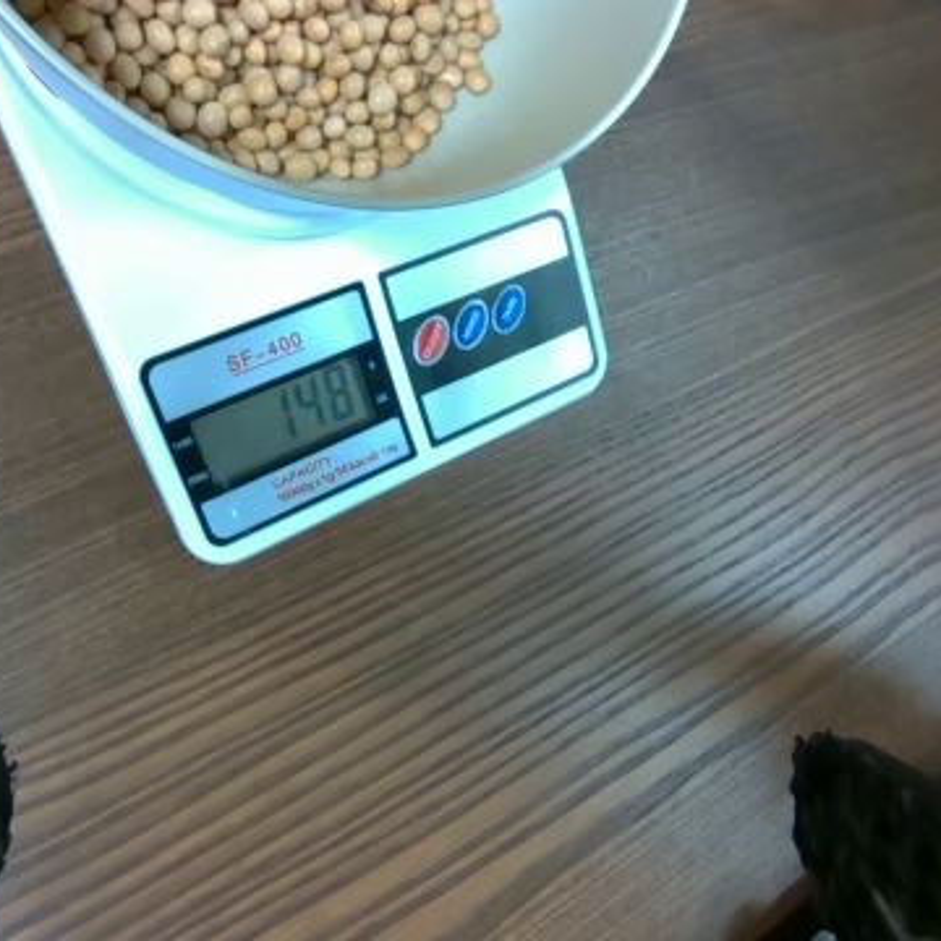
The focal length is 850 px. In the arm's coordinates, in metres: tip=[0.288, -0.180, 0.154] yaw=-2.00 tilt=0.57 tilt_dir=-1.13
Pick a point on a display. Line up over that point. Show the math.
Display: pixel (267, 429)
Going straight down, the gripper lands at: (200, 568)
Offset right in the image ≈ 0.016 m
Offset up in the image ≈ 0.042 m
Image right, in the arm's axes = (cos(yaw), sin(yaw)) = (cos(-2.00), sin(-2.00)) = (-0.416, -0.909)
Image up, in the arm's axes = (-sin(yaw), cos(yaw)) = (0.909, -0.416)
Move = offset right · image right + offset up · image up = 0.016 · (-0.416, -0.909) + 0.042 · (0.909, -0.416) = (0.032, -0.032) m
New position = tip + move = (0.288, -0.180) + (0.032, -0.032) = (0.320, -0.212) m
Length of the move = √(0.032² + (-0.032)²) = 0.045 m
Lined up before moving (within 0.02 m)? 0.045 ≥ 0.02, so no
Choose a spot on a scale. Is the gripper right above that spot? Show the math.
Scale: pixel (335, 343)
Going straight down, the gripper lands at: (200, 568)
Offset right in the image ≈ 0.035 m
Offset up in the image ≈ 0.066 m
Image right, in the arm's axes = (cos(yaw), sin(yaw)) = (cos(-2.00), sin(-2.00)) = (-0.416, -0.909)
Image up, in the arm's axes = (-sin(yaw), cos(yaw)) = (0.909, -0.416)
Move = offset right · image right + offset up · image up = 0.035 · (-0.416, -0.909) + 0.066 · (0.909, -0.416) = (0.045, -0.059) m
New position = tip + move = (0.288, -0.180) + (0.045, -0.059) = (0.333, -0.239) m
Length of the move = √(0.045² + (-0.059)²) = 0.074 m
Lined up (within 0.02 m)? 0.074 ≥ 0.02, so no
